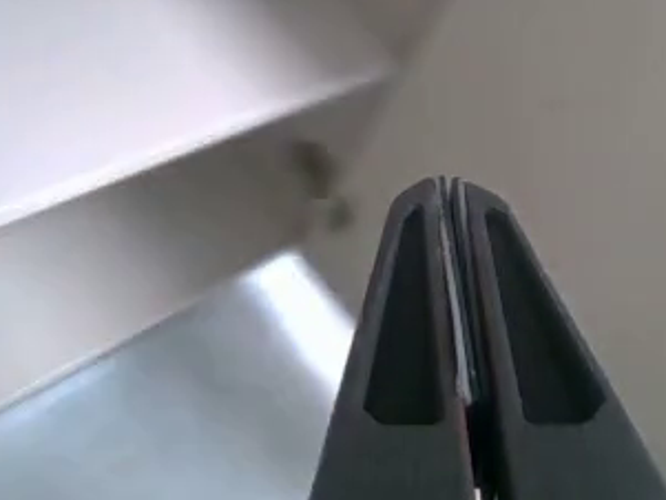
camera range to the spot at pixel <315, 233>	73 centimeters.
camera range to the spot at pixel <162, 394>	80 centimeters.
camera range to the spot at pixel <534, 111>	50 centimeters.
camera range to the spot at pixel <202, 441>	79 centimeters.
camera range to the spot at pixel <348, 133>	63 centimeters.
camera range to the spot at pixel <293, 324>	90 centimeters.
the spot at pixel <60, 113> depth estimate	43 centimeters.
